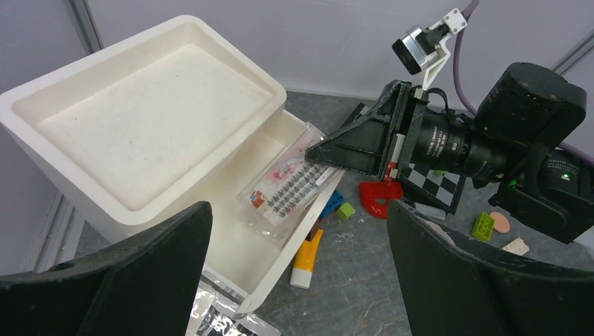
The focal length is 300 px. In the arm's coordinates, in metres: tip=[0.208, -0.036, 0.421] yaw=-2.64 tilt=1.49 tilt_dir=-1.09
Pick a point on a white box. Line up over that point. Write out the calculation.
White box: at (42, 133)
Going straight down, the gripper lands at: (259, 295)
Gap right in the image ≈ -0.245 m
Gap up in the image ≈ 0.147 m
Image right, in the arm's axes = (cos(yaw), sin(yaw)) = (cos(-2.64), sin(-2.64)) = (-0.877, -0.481)
Image up, in the arm's axes = (-sin(yaw), cos(yaw)) = (0.481, -0.877)
Move = gap right · image right + gap up · image up = -0.245 · (-0.877, -0.481) + 0.147 · (0.481, -0.877) = (0.286, -0.011) m
Target = tip + move = (0.208, -0.036) + (0.286, -0.011) = (0.494, -0.047) m
Distance to move = √(0.286² + (-0.011)²) = 0.286 m
Lined up before moving (within 0.02 m)? 0.286 ≥ 0.02, so no
